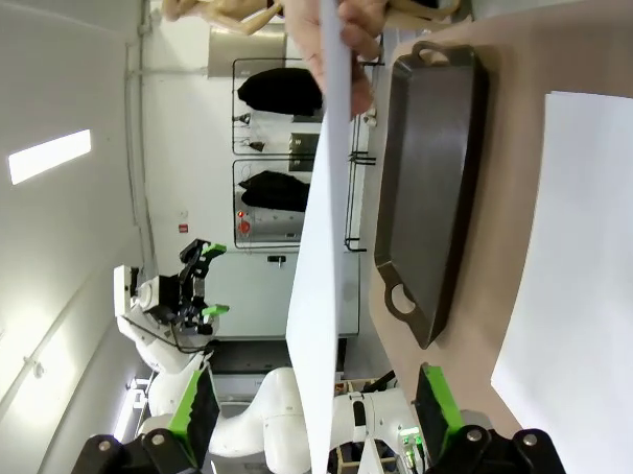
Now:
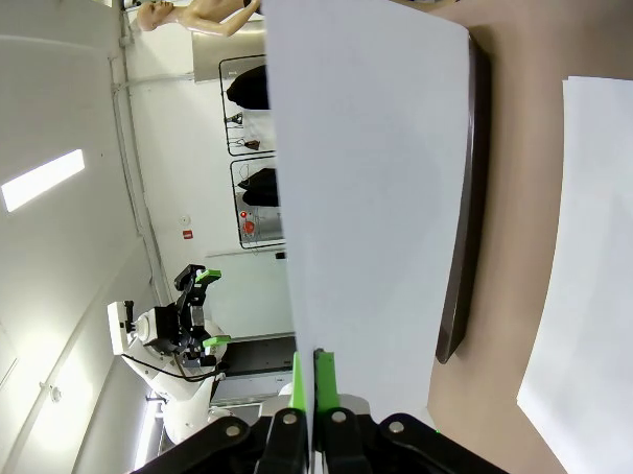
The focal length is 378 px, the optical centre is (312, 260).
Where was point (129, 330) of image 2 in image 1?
[132, 294]
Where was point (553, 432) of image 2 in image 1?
[522, 414]
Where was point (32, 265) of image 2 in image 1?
[29, 240]
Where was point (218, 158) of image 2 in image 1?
[222, 155]
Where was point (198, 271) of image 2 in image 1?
[205, 245]
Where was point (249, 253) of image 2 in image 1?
[242, 252]
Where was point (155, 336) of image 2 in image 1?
[156, 303]
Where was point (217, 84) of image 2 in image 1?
[229, 82]
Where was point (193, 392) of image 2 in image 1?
[183, 366]
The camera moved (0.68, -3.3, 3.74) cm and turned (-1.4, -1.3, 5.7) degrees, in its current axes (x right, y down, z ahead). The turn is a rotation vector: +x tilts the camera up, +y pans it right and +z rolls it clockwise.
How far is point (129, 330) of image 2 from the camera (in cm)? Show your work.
Match in image 1: (132, 294)
Lens distortion: too large to triangulate
Depth ≈ 51.7 cm
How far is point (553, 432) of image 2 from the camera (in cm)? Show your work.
Match in image 1: (522, 414)
Lens distortion: too large to triangulate
Depth ≈ 25.8 cm
